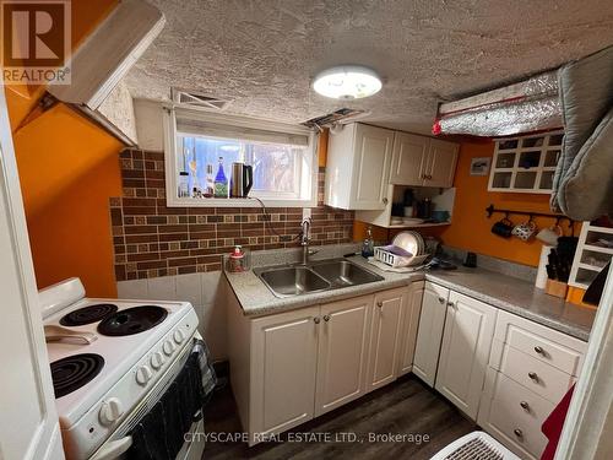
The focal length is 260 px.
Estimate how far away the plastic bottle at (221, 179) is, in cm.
176.9
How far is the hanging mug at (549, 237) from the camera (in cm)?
164.5
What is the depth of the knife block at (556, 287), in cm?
154.8
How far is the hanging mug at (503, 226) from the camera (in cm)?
193.8
